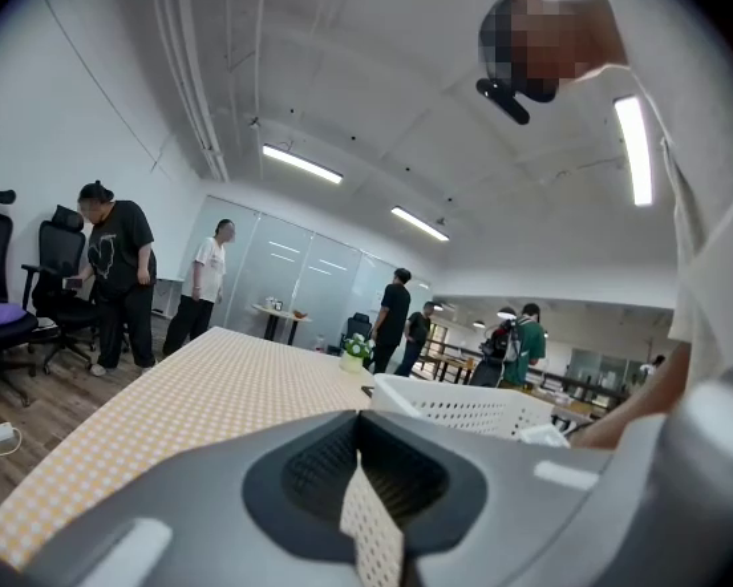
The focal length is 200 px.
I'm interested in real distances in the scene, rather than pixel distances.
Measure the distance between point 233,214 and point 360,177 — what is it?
246.0 cm

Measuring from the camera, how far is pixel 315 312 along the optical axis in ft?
11.950

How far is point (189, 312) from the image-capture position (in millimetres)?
1566

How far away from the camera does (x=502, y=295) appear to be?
11.241ft

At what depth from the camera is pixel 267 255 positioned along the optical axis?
10.911ft

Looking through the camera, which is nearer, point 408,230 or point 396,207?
point 396,207

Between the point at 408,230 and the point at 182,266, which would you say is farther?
the point at 408,230

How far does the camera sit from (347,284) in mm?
3937

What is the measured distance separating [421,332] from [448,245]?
2835 millimetres

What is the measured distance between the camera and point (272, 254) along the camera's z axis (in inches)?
132.48

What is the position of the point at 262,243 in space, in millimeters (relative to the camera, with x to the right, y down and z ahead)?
(-1852, -921, 3286)

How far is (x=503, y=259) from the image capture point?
3563mm

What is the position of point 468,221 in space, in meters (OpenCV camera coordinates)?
(2.179, -1.569, 4.001)

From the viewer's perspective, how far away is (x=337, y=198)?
3.911m

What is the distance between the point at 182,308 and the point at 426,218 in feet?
15.172

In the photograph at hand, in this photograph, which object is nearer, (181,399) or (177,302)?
(181,399)

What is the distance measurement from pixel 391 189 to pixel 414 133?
1337 mm

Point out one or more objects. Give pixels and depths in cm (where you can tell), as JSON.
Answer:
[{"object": "basket", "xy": [468, 403]}, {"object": "table", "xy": [190, 397], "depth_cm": 28.6}]
